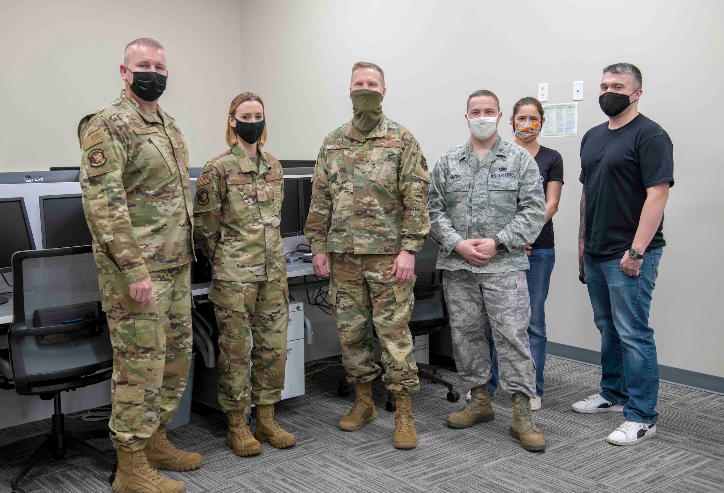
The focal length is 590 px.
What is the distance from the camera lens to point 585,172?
8.83ft

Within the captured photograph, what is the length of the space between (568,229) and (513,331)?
1.43 meters

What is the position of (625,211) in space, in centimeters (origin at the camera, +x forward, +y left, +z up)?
(245, -109, 15)

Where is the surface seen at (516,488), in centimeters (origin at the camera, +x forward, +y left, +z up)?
(210, -55, -86)

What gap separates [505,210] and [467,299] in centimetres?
41

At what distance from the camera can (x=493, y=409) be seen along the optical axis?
111 inches

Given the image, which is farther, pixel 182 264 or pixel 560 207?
pixel 560 207

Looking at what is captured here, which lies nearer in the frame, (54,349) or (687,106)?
(54,349)

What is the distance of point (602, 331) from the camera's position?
274cm

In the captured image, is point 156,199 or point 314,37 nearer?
point 156,199

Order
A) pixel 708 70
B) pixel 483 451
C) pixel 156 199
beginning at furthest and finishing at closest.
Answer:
pixel 708 70 > pixel 483 451 > pixel 156 199

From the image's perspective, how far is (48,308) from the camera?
6.86 ft

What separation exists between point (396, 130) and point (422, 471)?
1357 millimetres

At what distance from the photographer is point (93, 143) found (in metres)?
1.88

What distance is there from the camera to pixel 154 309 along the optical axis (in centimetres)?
199

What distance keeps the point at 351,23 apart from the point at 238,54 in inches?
69.9

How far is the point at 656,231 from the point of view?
7.99ft

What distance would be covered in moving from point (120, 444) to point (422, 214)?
140 cm

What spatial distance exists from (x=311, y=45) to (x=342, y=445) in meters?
3.89

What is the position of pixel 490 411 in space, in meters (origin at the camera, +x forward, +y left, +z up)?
(2.71, -0.59, -0.75)

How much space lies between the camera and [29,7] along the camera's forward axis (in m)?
4.88

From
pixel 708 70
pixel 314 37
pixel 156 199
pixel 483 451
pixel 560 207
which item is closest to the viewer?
pixel 156 199

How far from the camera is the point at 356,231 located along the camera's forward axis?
2.45 meters
